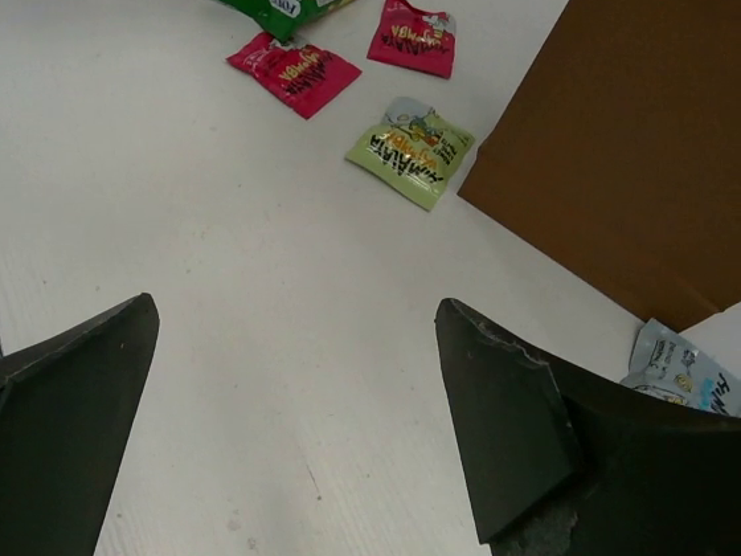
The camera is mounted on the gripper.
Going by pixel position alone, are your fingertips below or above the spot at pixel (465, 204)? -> below
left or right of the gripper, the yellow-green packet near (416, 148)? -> right
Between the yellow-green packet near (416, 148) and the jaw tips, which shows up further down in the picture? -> the jaw tips
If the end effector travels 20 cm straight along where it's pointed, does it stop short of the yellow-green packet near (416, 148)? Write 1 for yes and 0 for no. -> 1
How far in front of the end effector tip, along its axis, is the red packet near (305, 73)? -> 37.2 cm
